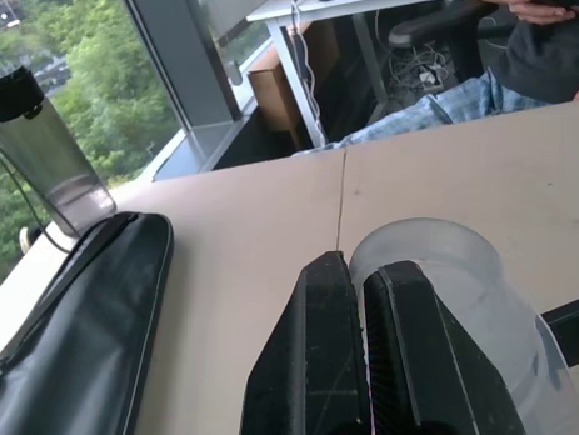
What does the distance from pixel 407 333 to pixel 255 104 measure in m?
1.223

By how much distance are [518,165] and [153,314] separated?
326mm

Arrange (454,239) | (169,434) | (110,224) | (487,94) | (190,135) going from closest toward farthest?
(454,239)
(169,434)
(110,224)
(487,94)
(190,135)

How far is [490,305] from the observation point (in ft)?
0.404

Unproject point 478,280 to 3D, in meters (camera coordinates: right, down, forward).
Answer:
(0.048, 0.016, 0.125)

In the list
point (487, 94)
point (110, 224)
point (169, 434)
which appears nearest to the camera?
point (169, 434)

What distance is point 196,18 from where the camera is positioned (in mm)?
1209

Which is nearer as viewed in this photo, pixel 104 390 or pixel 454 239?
pixel 454 239

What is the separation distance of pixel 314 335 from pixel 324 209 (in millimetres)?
389

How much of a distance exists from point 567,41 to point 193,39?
801 millimetres

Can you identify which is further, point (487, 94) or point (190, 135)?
point (190, 135)

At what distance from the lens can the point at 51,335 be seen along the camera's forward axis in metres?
0.394

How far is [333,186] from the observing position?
0.480 m

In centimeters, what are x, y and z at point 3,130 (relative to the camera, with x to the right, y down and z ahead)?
(-27.1, -8.2, 48.9)

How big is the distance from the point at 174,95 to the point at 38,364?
1.029 metres

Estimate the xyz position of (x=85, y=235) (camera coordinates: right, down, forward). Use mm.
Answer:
(-210, 20, 529)

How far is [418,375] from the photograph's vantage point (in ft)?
0.205

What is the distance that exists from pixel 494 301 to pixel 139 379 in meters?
0.288

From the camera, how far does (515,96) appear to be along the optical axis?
84.9 cm

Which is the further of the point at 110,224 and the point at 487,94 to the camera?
the point at 487,94

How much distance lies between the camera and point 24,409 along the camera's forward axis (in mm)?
332

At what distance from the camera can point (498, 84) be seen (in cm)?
84.3

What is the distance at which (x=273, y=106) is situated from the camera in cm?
125.6
